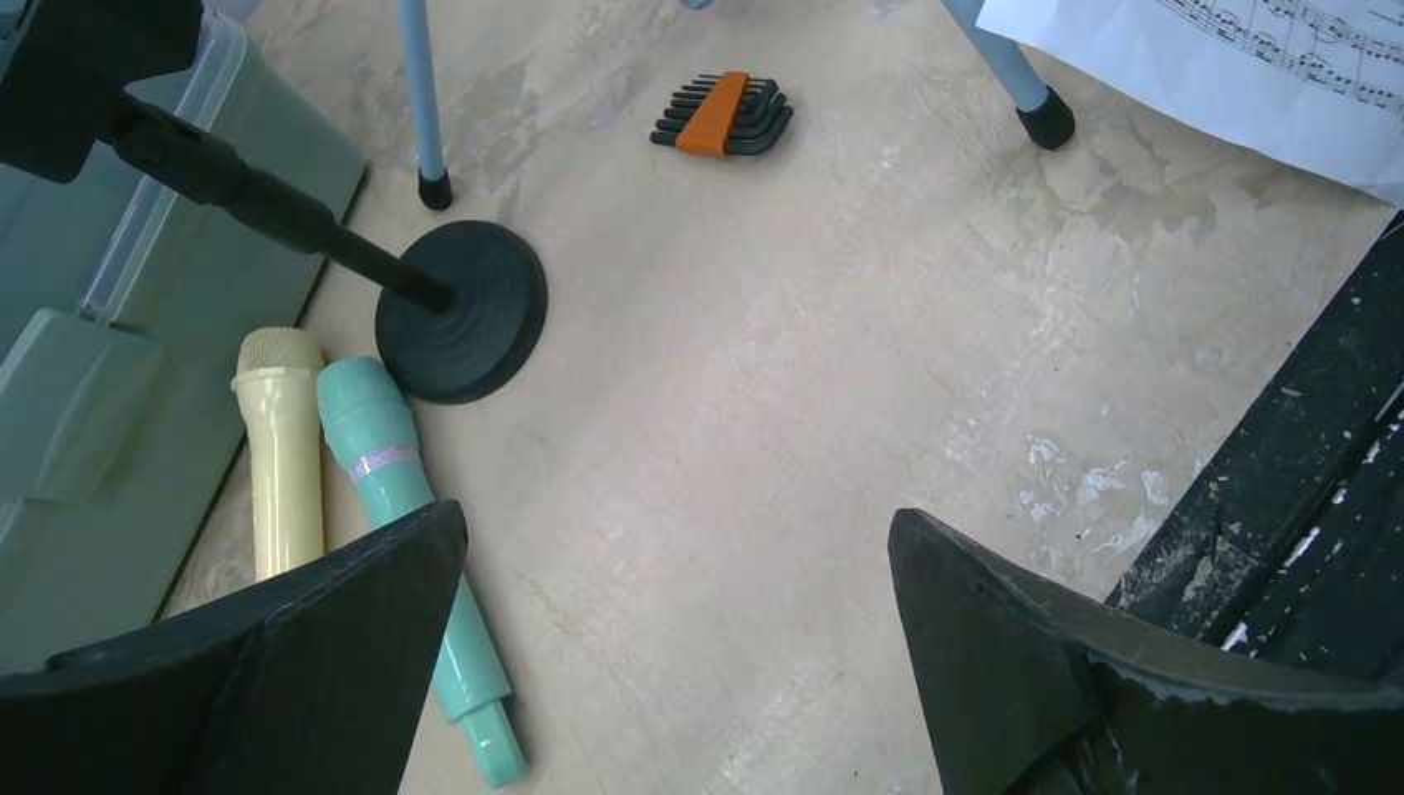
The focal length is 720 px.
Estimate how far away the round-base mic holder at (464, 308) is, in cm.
40.9
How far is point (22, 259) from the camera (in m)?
0.323
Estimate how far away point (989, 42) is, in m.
0.293
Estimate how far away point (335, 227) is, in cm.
32.1
